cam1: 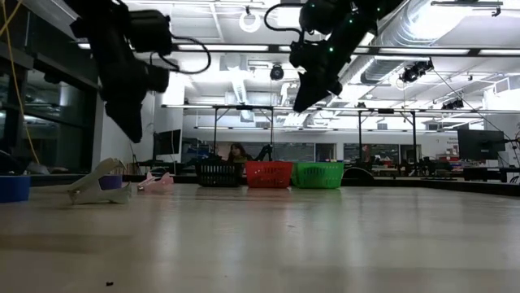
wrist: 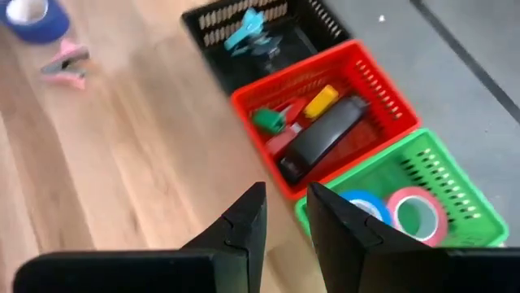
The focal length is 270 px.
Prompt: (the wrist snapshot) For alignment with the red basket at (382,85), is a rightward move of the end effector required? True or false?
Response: true

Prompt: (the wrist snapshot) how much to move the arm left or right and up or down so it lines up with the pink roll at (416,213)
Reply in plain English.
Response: It needs 5.6 inches to the right and 3.9 inches down.

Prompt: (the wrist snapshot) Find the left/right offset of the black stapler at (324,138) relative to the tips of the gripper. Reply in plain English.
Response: About 1.7 inches to the right, I think.

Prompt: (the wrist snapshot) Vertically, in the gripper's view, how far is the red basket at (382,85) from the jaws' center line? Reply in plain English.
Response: Jog 0.8 inches up.

